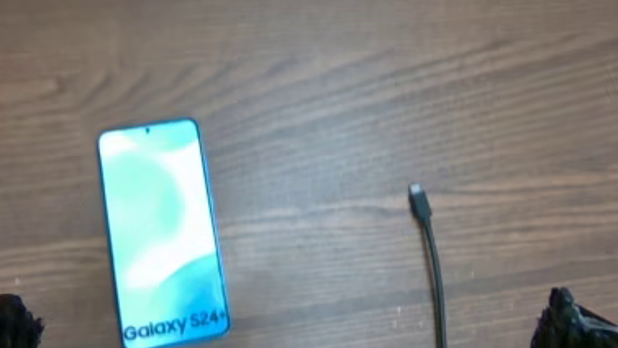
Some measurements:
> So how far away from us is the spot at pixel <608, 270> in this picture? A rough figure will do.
Roughly 440 mm.
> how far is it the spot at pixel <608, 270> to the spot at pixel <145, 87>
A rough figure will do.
About 396 mm apart.
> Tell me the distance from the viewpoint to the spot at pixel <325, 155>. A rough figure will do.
Somewhere near 417 mm.
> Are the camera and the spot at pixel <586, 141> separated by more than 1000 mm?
no
